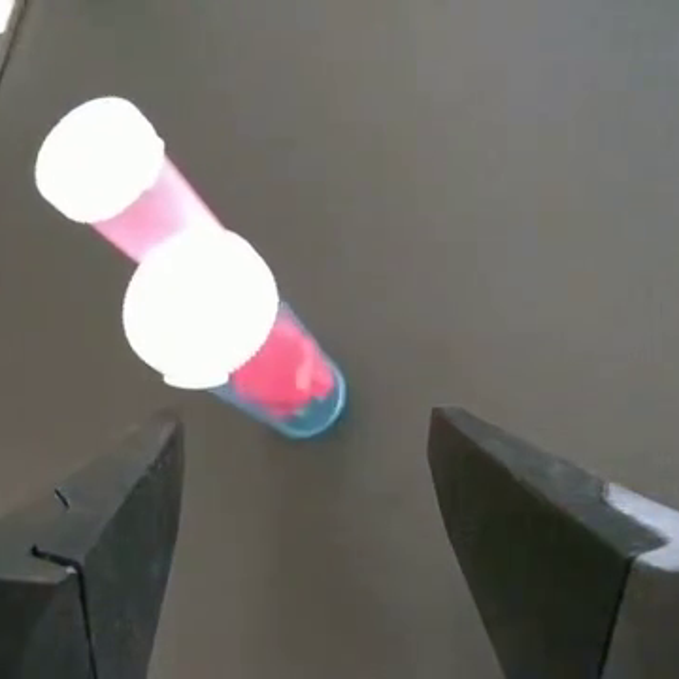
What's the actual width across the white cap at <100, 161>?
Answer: Edge to edge, the white cap at <100, 161> spans 0.026 m.
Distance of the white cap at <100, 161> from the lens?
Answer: The distance between the lens and the white cap at <100, 161> is 0.122 m.
